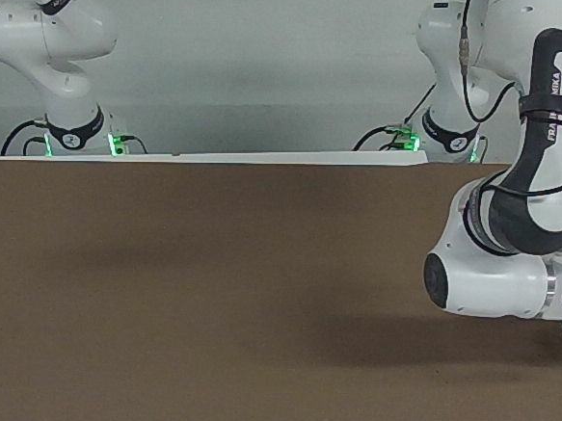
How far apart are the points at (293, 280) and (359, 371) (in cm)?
20.7
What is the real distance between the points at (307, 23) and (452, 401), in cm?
117.6
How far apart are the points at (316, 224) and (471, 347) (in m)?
0.362
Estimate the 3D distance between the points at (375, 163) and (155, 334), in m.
0.594
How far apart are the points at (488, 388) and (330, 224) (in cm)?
41.3
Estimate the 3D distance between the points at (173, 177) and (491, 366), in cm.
70.1
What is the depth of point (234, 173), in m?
1.225
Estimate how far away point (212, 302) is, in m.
1.043
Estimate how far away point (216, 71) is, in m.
1.778
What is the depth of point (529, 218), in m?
0.626
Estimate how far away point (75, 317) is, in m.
1.018
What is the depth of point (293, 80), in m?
1.824
